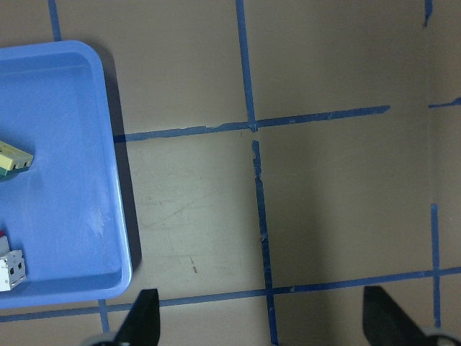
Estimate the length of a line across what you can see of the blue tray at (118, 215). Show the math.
Actual size ≈ 33.1 cm
Opposite edges: (42, 43), (67, 302)
Apparent size = √((67 - 42)² + (302 - 43)²) = 260 px
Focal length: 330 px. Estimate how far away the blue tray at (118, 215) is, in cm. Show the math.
Distance = focal length × actual size / apparent size = 330 × 33.1 / 260 = 42.0 cm
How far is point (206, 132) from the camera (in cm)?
44.7
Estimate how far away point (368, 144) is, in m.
0.451
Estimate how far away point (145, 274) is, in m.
0.471
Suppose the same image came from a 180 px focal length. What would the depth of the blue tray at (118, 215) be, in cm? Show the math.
Distance = focal length × actual size / apparent size = 180 × 33.1 / 260 = 22.9 cm
